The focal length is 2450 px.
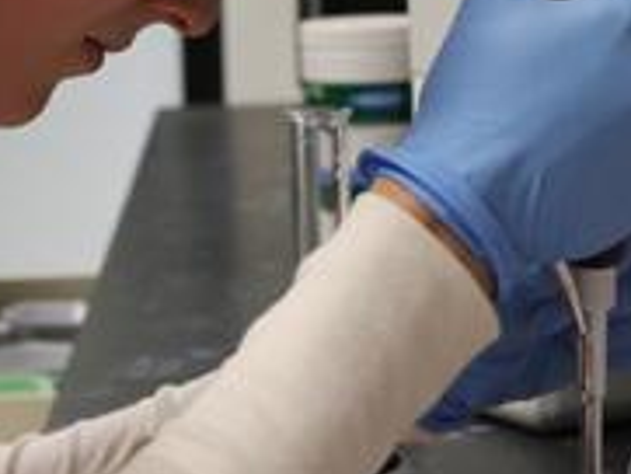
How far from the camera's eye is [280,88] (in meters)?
3.74

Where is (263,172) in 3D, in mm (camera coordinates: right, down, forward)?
(-58, -71, 2698)

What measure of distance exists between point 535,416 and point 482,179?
0.51 m

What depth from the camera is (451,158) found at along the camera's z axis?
103 centimetres

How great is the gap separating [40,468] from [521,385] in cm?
25

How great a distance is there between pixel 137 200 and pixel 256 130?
0.59m

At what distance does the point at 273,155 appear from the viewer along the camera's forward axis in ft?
9.32

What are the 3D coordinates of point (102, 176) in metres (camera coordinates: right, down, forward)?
(-0.39, -0.11, 4.48)

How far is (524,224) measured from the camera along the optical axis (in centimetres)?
104

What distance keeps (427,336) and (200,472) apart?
11 centimetres

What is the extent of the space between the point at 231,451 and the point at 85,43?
0.73 ft

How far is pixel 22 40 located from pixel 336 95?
23.2 inches

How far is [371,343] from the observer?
0.97 meters

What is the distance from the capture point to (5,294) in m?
2.94

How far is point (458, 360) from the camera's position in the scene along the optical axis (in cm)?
101

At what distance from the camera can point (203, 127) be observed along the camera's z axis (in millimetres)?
3186

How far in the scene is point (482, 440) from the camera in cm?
151

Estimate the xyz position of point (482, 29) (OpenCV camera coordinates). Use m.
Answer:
(0.07, -0.09, 1.09)
